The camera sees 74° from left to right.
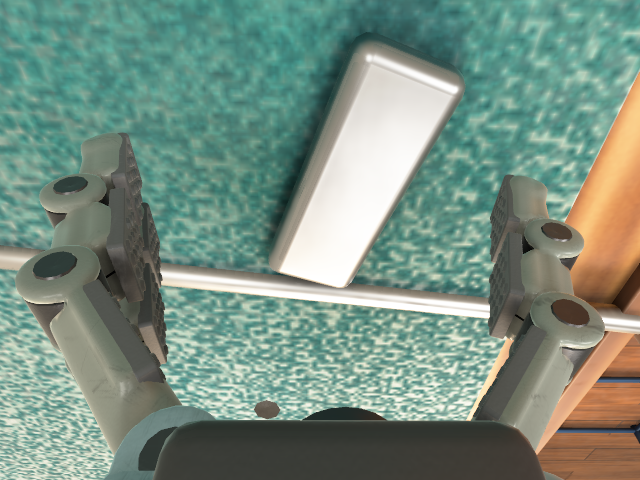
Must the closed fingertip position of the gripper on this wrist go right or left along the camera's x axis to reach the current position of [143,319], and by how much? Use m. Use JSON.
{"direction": "left", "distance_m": 0.046}

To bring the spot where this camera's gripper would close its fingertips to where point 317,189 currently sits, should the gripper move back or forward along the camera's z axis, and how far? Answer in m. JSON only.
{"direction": "forward", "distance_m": 0.050}

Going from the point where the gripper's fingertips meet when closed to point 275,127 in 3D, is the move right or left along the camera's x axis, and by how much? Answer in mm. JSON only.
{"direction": "left", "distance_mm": 21}

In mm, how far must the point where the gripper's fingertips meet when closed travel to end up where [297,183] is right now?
60

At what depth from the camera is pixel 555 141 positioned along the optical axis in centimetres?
19.6

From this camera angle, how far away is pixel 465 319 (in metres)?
0.278

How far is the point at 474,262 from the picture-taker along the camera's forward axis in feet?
0.804

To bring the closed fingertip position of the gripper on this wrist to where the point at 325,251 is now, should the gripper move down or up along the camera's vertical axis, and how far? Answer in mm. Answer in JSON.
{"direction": "down", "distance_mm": 21}

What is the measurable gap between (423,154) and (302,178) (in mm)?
55

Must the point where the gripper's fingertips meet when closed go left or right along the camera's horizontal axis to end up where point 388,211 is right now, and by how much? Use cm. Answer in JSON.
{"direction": "right", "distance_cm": 3.2}

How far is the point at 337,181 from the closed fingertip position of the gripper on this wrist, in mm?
49

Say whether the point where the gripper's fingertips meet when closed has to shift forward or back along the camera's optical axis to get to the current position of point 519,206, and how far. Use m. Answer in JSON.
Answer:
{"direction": "back", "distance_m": 0.020}

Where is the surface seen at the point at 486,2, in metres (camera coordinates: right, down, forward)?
(0.062, -0.089, 0.159)

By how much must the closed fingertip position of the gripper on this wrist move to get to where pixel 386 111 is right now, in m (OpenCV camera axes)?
(0.026, -0.036, 0.026)

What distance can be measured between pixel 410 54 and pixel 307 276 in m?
0.122

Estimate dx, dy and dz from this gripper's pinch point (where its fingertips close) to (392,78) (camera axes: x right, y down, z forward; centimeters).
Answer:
(2.7, -4.6, 1.8)

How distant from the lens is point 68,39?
166 mm

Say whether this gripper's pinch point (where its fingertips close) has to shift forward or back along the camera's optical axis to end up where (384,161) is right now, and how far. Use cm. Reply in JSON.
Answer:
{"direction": "forward", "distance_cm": 4.1}

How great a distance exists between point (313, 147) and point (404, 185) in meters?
0.045

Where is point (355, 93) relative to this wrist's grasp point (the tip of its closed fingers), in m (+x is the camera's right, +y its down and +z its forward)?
(0.013, -0.042, 0.022)
